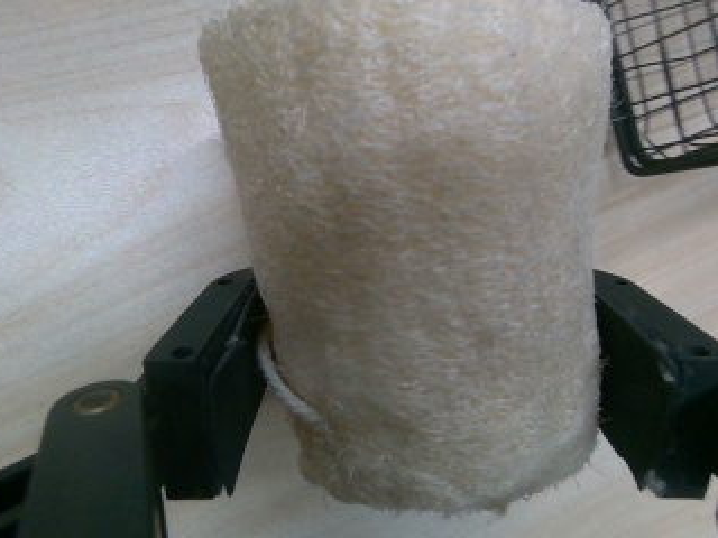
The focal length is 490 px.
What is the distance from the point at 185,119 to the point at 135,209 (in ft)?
0.080

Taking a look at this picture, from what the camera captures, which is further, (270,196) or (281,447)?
(281,447)

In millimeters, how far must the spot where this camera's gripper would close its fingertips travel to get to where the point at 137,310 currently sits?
65

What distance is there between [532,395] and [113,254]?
0.098 meters

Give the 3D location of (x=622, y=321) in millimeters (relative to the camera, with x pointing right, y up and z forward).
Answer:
(43, -9, 78)

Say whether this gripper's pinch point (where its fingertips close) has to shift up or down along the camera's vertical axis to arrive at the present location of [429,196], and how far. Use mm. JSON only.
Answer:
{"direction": "up", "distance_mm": 16}

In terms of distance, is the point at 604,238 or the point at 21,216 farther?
the point at 604,238

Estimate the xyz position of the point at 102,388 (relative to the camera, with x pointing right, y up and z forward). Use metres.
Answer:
(-0.036, -0.017, 0.070)

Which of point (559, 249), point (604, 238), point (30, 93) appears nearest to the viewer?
point (559, 249)

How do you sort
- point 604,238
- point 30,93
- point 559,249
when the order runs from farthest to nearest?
point 604,238, point 30,93, point 559,249

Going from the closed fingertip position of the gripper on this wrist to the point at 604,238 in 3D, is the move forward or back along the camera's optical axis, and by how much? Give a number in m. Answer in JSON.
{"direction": "forward", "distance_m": 0.034}

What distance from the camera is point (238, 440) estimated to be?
0.080 metres

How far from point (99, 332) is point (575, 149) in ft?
0.357

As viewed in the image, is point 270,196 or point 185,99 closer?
point 270,196

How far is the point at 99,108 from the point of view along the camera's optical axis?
0.113 m

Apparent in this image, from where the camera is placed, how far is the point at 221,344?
0.247ft

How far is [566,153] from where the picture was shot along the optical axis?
61 mm

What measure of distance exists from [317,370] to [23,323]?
0.269 feet

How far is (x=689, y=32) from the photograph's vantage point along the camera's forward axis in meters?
0.150

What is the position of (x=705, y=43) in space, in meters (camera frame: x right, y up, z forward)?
(0.111, 0.072, 0.152)

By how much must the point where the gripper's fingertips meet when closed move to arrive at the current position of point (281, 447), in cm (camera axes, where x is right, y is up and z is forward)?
(-3.3, -3.9, 1.5)

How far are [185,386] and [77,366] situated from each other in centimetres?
6.4

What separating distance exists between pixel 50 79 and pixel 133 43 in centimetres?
2.0

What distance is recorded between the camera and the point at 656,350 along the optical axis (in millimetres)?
70

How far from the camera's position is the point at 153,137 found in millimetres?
116

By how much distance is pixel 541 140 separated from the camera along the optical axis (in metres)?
0.059

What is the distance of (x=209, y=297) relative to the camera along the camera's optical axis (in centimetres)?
8.6
